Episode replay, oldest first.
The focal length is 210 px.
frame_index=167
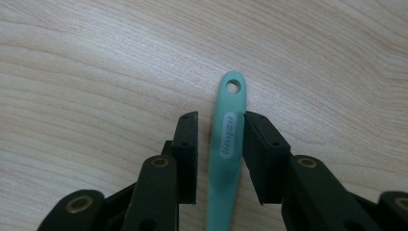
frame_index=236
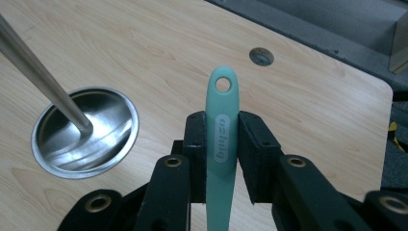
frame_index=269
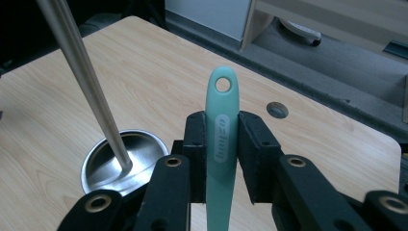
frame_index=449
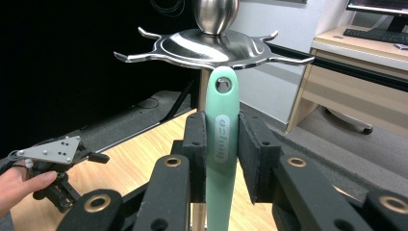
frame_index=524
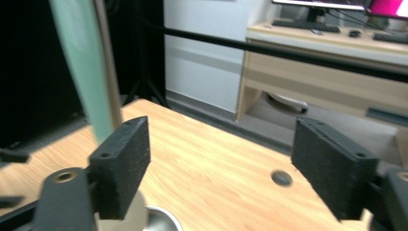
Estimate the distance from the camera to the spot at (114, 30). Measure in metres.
1.618 m.
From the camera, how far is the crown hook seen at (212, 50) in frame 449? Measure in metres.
0.135 m.
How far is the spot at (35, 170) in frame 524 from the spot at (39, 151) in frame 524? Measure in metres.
0.070 m.
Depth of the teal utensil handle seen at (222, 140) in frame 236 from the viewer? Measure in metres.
0.101 m.
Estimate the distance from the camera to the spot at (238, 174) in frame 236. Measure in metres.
0.296 m.
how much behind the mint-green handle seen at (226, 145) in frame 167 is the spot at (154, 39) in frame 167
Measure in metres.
0.024 m.
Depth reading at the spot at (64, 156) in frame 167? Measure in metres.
0.120 m.
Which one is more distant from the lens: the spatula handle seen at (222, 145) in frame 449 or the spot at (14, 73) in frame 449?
The spot at (14, 73) in frame 449.
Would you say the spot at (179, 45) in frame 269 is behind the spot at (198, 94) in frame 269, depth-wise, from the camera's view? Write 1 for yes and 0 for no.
1
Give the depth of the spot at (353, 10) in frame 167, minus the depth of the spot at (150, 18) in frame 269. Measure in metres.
-1.594 m.
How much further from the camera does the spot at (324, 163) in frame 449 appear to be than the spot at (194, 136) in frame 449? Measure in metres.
1.335 m.
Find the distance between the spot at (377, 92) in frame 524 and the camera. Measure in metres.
1.173 m.
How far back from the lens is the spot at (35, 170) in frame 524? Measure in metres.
0.481 m.
